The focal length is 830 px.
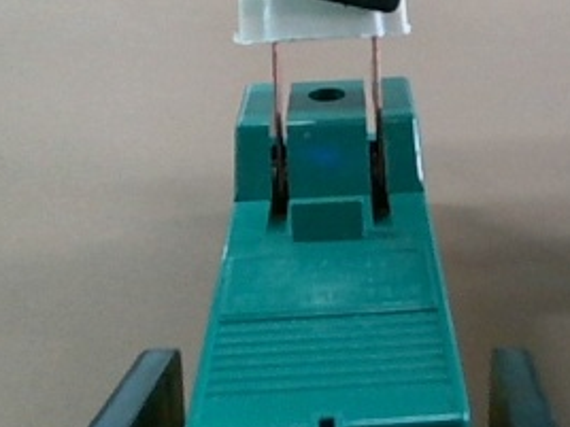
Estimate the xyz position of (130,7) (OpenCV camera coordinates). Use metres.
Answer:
(-0.084, -0.114, 0.459)

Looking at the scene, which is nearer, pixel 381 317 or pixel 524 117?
pixel 381 317

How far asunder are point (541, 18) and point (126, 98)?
21.1 cm

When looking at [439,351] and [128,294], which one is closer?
[439,351]

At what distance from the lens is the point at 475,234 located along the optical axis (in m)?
0.225

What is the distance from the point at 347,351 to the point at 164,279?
0.293 feet

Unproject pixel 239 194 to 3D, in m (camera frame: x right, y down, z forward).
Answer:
(-0.010, -0.005, 0.186)

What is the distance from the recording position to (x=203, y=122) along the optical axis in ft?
1.010

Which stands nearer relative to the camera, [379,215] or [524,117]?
[379,215]

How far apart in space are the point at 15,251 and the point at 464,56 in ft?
0.679

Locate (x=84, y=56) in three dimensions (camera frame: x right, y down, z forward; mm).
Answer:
(-91, -73, 386)

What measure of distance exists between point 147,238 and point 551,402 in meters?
0.120

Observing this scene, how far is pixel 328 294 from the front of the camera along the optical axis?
15.4 centimetres

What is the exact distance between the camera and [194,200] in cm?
25.6

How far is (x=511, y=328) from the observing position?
7.41 inches

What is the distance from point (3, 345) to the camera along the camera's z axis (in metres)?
0.202

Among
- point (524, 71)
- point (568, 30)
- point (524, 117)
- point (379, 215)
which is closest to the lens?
point (379, 215)

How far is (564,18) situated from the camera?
399mm

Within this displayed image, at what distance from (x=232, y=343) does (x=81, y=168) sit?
0.495 feet

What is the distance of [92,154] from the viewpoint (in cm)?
29.2

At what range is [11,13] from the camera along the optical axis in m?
0.463

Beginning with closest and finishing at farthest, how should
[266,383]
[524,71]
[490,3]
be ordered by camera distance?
[266,383], [524,71], [490,3]

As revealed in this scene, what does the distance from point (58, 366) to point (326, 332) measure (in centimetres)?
7.5
